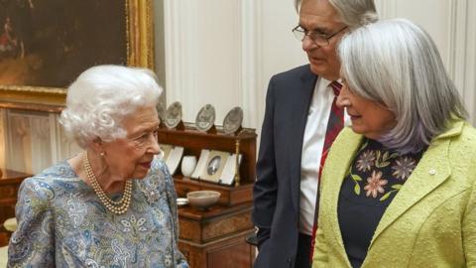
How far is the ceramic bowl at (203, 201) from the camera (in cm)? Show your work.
Endpoints: (186, 196), (220, 196)
Real size ≈ 21.7 cm
Size in pixels = 220 − 186 = 34 px
Focal length ≈ 620 px
Depth = focal length × real size ÷ size in pixels = 620 × 21.7 ÷ 34 = 395.7 cm
